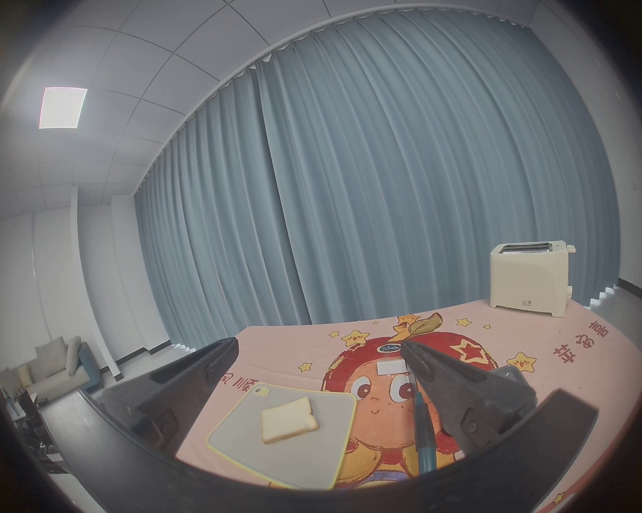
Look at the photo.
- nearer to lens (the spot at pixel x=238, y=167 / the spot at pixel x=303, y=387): the spot at pixel x=303, y=387
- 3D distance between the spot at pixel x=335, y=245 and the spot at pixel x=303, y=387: 850 mm
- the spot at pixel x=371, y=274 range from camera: 1018 mm
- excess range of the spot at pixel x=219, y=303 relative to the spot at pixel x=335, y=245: 460 mm
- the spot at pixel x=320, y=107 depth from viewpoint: 926 mm
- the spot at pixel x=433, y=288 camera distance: 908 mm
